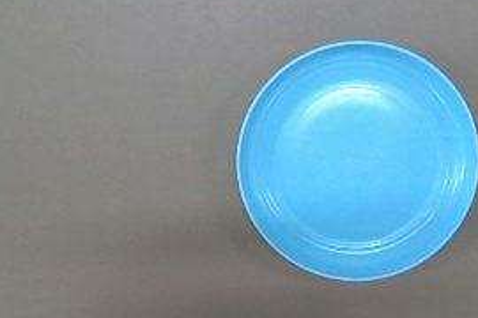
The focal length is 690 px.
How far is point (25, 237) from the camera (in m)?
0.596
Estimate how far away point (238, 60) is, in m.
0.574
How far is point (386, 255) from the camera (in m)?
0.575
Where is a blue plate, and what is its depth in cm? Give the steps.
Position in the image: (358, 143)
Edge pixels: (358, 41), (358, 280)
Apparent size = 280 - 41 = 239 px
Physical size ~ 19.6 cm
Depth = focal length * physical size / apparent size = 690 * 19.6 / 239 = 56.6 cm
